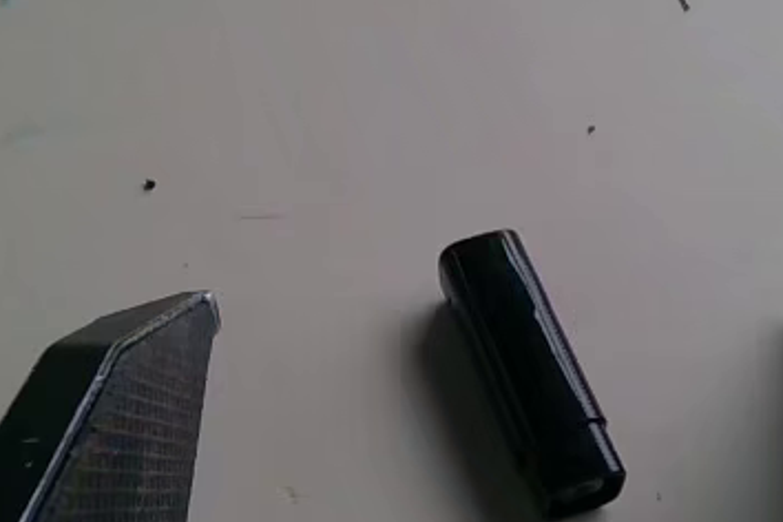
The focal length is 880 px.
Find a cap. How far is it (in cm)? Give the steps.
Location: (527, 374)
Endpoints: (473, 237), (589, 510)
Size in pixels = √((589 − 473)² + (510 − 237)²) = 297 px
Actual size ≈ 3.5 cm
Distance from the camera = focal length × actual size / size in pixels = 880 × 3.5 / 297 = 10.4 cm
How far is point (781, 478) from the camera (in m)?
0.097
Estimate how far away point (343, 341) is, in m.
0.112
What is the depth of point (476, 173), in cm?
12.6
